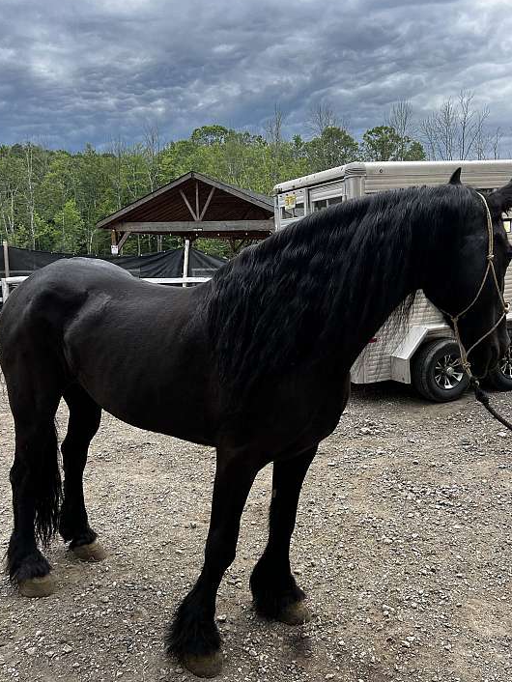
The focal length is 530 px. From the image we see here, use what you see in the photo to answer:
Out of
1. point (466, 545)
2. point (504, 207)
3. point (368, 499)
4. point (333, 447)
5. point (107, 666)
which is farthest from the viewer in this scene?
point (333, 447)

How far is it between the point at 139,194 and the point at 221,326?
143ft

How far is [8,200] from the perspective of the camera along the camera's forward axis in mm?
44765

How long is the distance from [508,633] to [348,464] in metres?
2.16

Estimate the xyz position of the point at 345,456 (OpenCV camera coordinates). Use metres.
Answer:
(0.79, 1.03, 4.67)

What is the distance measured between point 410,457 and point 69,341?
3205 millimetres

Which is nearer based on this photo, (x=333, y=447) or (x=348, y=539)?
(x=348, y=539)

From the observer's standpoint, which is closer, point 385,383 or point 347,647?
point 347,647

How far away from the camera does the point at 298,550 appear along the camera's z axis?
124 inches

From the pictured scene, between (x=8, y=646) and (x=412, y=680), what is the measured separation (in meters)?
1.77

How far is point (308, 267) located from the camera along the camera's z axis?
1.95 meters

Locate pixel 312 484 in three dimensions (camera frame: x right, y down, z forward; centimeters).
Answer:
(44, 112, 409)

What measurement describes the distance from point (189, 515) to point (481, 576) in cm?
185

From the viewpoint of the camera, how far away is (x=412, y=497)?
384 cm

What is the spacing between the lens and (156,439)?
5279 mm

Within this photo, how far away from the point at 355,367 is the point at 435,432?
1233mm

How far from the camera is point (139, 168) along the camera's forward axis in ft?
144

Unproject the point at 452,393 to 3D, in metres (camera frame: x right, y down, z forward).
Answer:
(2.30, 0.62, 6.17)

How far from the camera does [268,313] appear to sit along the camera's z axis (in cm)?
196

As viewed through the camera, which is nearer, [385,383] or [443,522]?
[443,522]

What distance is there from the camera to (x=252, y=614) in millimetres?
2542

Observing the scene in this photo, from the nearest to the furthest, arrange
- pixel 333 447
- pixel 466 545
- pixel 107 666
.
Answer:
pixel 107 666 < pixel 466 545 < pixel 333 447

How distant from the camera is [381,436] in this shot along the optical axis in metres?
5.15
